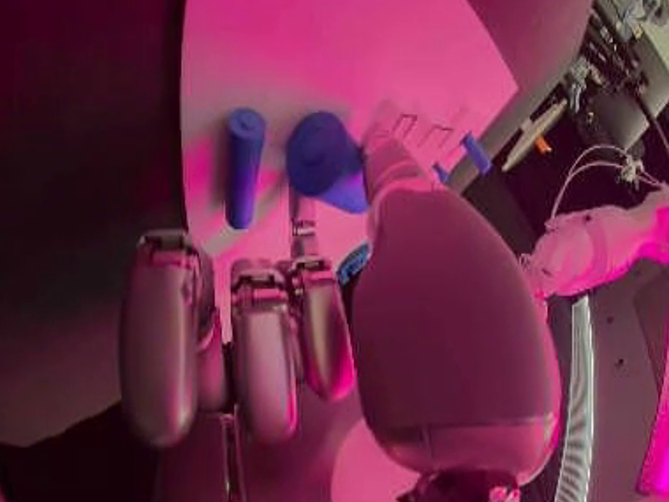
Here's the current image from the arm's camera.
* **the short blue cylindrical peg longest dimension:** 4.8 centimetres
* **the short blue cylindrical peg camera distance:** 8.3 centimetres
